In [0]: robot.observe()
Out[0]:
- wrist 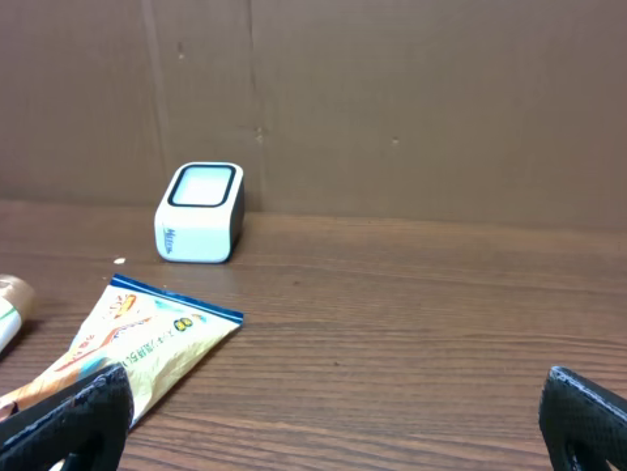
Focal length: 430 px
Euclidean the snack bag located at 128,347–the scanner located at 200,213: 22.5 cm
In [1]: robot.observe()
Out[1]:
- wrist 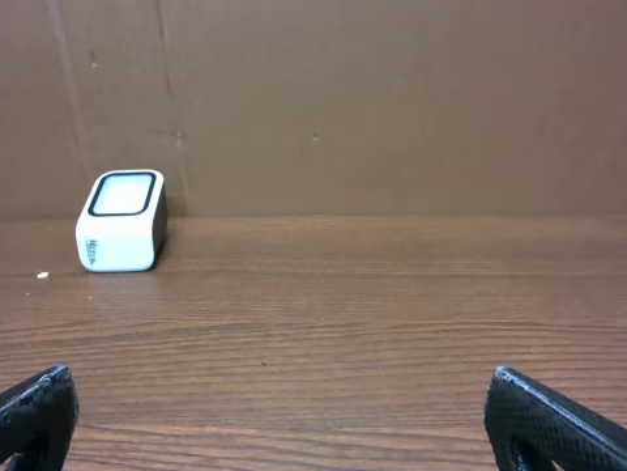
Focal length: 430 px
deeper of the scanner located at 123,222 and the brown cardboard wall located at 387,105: the brown cardboard wall
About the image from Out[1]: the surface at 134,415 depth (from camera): 30.5 cm
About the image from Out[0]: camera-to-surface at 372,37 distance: 53.8 cm
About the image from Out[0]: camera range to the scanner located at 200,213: 50.1 cm
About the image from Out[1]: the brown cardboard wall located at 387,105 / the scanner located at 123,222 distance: 37.1 cm
